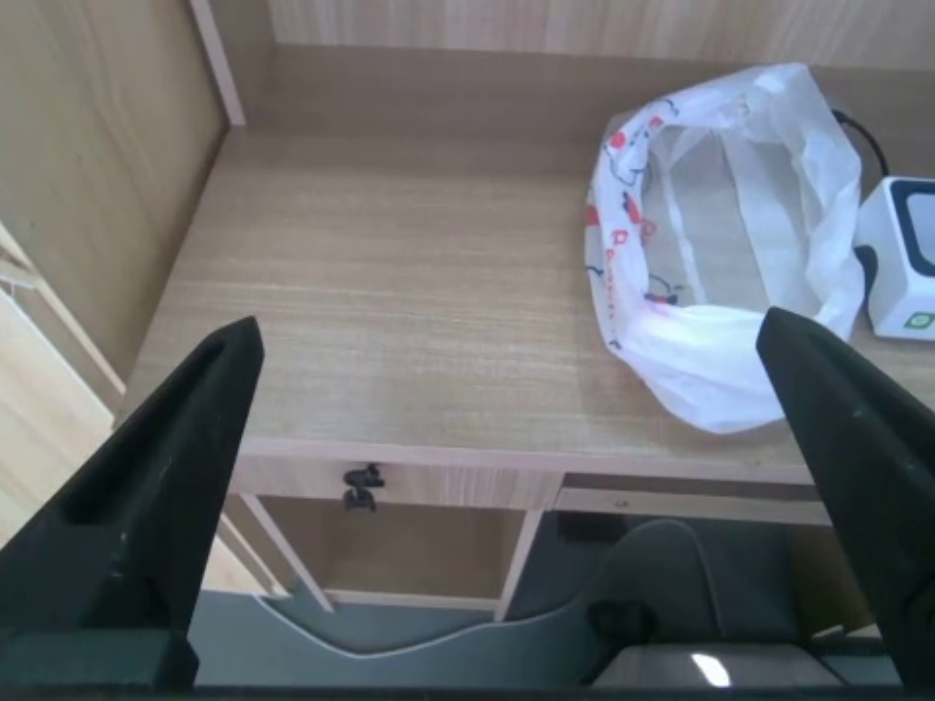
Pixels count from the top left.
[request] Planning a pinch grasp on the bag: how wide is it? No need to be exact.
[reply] about 21 centimetres
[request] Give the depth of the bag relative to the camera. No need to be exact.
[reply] about 57 centimetres
